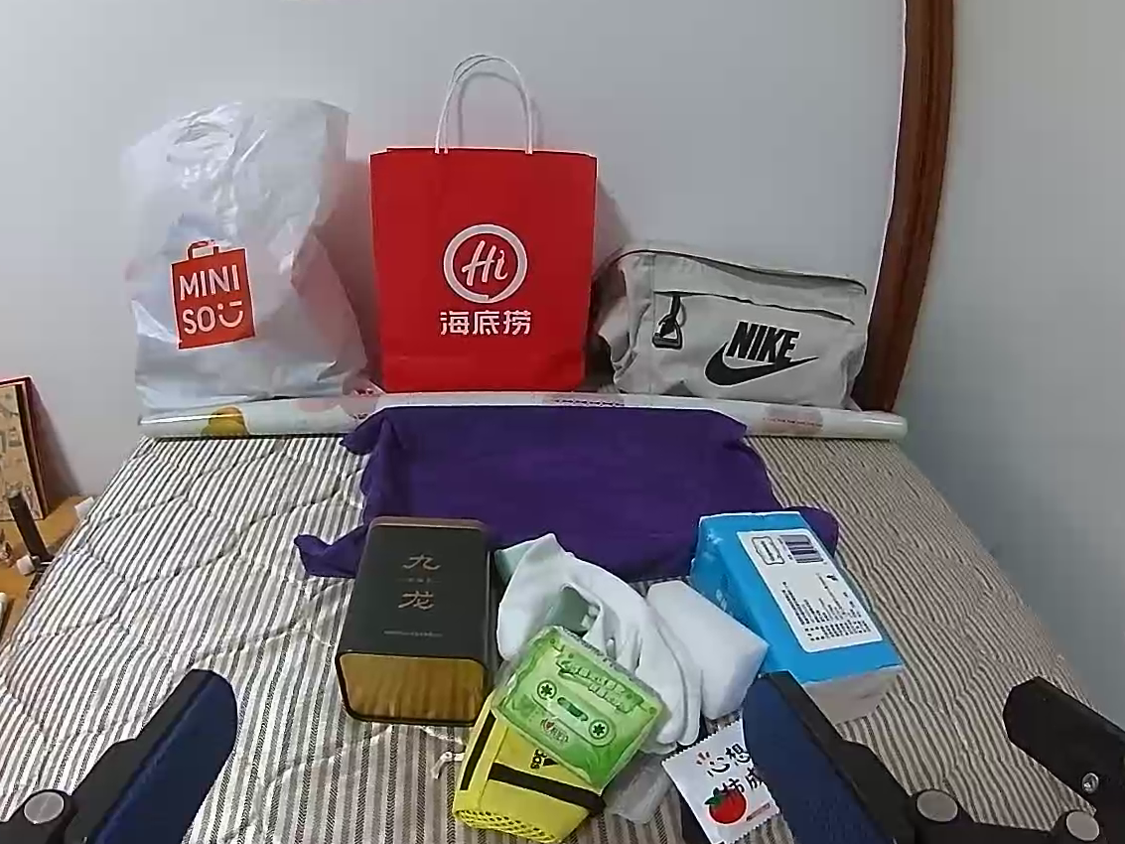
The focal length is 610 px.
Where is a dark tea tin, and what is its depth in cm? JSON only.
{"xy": [415, 618], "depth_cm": 32.3}
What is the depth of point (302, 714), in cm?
33.5
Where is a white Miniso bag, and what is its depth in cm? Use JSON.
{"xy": [224, 270], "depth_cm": 51.1}
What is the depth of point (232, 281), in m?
0.517
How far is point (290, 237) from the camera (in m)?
0.516
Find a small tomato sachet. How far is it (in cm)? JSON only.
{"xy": [719, 786], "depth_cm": 29.1}
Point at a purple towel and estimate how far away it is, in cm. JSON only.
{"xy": [560, 489], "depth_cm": 53.2}
